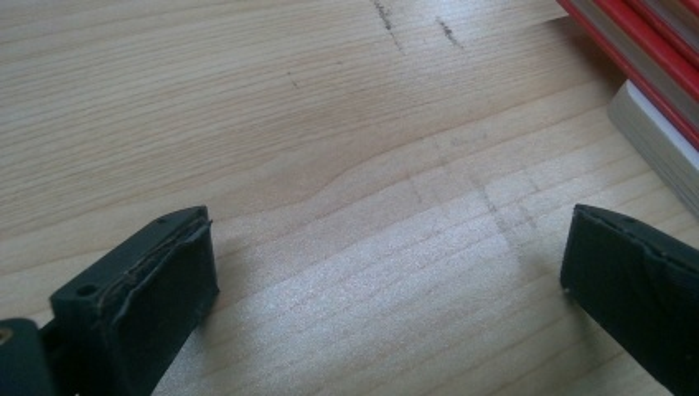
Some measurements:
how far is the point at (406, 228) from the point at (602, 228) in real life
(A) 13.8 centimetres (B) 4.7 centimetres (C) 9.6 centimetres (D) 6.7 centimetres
B
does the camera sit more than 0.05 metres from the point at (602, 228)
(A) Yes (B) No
A
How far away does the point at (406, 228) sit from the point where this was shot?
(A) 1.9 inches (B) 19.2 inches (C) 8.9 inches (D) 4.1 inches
D
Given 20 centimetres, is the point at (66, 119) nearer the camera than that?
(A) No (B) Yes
B
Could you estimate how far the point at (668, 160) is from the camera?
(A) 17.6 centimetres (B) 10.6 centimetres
B
